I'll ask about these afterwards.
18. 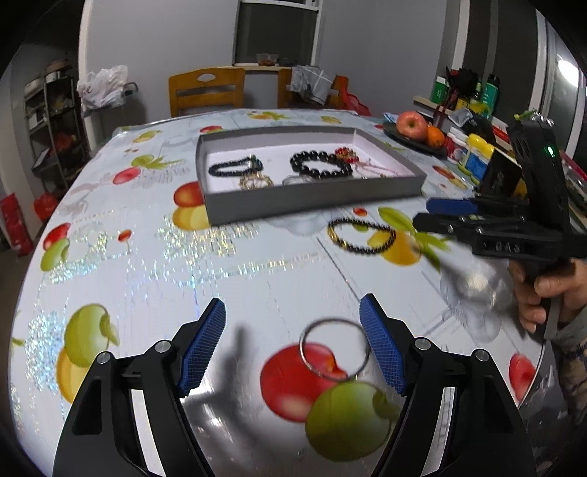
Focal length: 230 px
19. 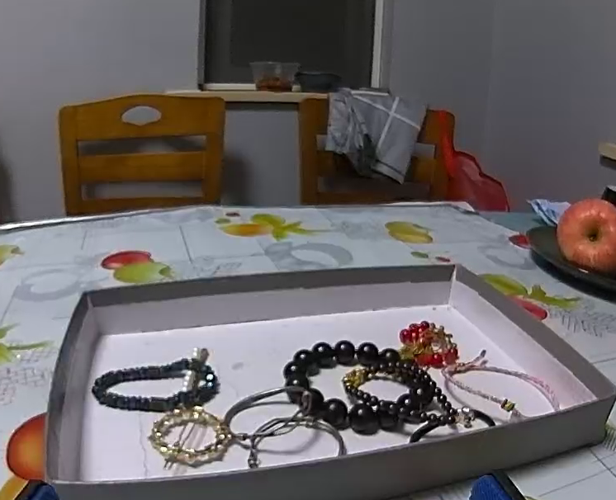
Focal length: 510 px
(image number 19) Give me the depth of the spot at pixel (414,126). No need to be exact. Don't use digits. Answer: one thousand three hundred two millimetres
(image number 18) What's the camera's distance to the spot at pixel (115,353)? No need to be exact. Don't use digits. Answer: one hundred five millimetres
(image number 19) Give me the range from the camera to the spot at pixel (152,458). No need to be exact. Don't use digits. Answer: two hundred twenty-two millimetres
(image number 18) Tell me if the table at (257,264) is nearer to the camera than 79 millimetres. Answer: no
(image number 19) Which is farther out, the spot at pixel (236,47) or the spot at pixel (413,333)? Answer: the spot at pixel (236,47)
